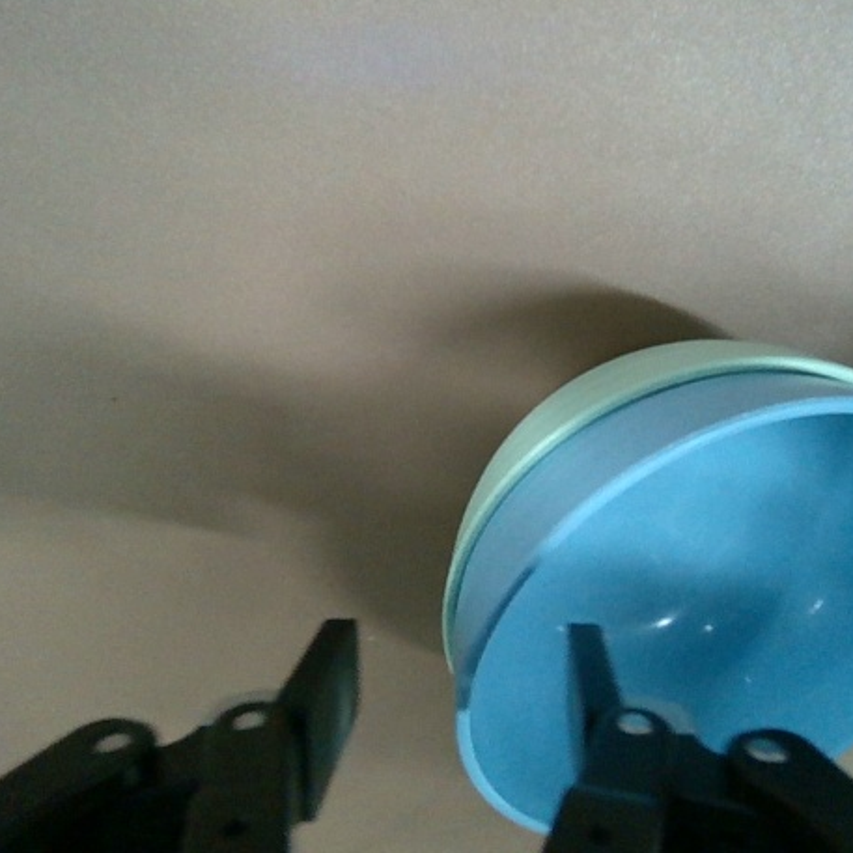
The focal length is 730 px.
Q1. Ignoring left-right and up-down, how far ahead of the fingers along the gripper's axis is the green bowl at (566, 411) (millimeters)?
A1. 6 millimeters.

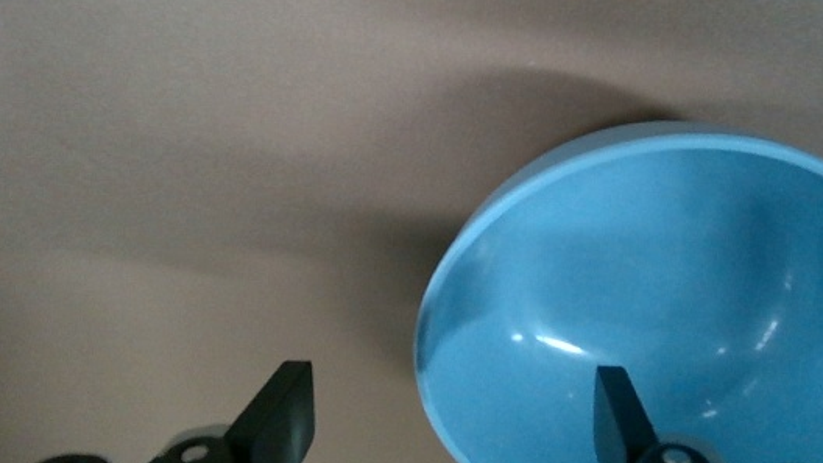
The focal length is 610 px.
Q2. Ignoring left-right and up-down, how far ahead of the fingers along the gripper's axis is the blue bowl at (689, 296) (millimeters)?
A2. 48 millimeters.

